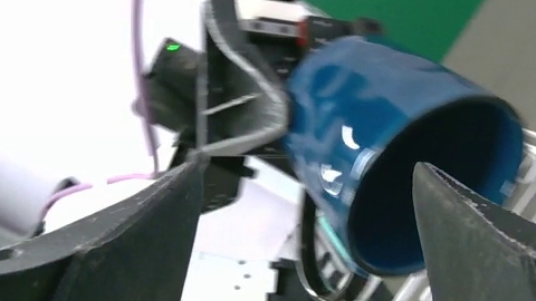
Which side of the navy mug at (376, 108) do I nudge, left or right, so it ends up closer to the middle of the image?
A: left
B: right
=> B
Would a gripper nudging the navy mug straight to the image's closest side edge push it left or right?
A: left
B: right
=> B
